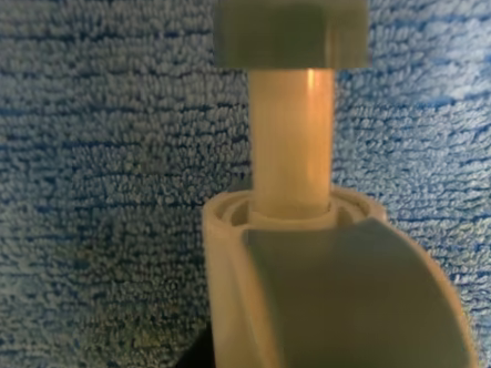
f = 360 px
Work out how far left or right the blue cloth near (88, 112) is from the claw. 39 millimetres left.
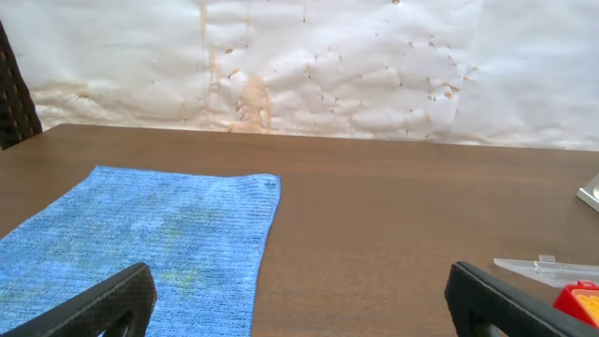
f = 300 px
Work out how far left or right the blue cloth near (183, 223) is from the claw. 148 millimetres left.
